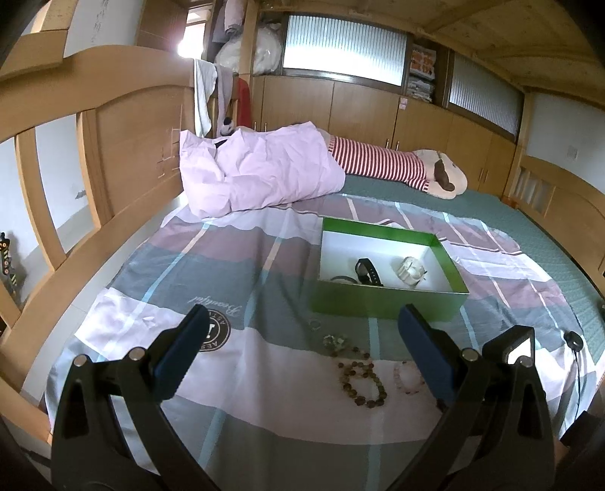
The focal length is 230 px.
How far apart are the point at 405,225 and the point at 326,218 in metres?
0.322

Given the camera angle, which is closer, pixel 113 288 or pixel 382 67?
pixel 113 288

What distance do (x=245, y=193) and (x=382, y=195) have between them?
54.9cm

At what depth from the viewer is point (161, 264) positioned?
406 mm

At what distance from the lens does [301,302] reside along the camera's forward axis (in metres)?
0.377

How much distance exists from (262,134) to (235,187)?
0.952ft

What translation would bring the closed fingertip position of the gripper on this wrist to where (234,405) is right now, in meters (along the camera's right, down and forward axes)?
(-0.080, 0.161, 0.084)

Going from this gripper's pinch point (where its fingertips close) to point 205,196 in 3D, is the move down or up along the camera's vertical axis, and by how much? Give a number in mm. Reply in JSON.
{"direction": "up", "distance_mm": 144}

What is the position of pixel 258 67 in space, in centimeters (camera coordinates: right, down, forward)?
(-24.2, -92.9, 98.5)

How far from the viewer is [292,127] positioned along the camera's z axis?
0.794 meters

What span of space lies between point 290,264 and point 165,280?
0.246m

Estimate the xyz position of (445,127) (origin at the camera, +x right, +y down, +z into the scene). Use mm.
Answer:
(878, -692, 1105)

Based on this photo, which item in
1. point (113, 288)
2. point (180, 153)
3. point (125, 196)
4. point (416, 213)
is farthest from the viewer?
point (416, 213)

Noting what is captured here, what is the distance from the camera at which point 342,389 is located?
25.1 centimetres

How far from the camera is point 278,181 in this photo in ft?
2.112

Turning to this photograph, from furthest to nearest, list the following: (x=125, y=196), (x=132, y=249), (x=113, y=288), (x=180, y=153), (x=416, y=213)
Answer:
(x=416, y=213)
(x=180, y=153)
(x=132, y=249)
(x=125, y=196)
(x=113, y=288)

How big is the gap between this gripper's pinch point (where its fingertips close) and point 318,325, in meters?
0.232

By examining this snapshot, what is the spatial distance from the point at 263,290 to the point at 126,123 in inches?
17.78

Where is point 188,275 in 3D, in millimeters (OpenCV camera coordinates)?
(-214, 68, 394)

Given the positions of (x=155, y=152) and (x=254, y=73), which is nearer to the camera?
(x=155, y=152)

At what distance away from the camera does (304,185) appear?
0.691m

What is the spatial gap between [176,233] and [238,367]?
37.4 cm

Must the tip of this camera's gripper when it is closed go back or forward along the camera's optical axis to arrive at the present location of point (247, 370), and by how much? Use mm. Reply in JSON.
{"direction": "forward", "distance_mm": 122}

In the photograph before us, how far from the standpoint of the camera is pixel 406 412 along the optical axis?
0.218 meters

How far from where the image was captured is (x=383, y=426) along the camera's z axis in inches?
8.02

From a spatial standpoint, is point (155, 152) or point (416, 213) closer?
point (155, 152)

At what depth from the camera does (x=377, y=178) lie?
3.485 feet
